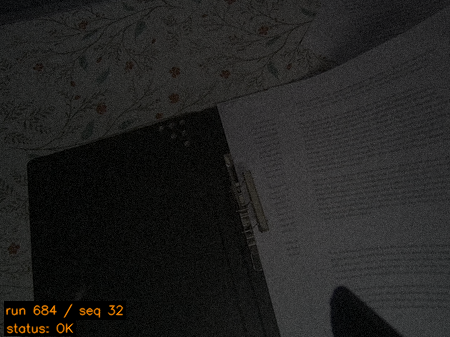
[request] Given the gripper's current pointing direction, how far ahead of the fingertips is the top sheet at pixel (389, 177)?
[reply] approx. 0.182 m
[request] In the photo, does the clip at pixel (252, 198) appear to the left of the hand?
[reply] no
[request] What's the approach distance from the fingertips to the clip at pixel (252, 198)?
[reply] approx. 0.176 m
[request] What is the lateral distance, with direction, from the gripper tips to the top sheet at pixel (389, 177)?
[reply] right by 0.211 m
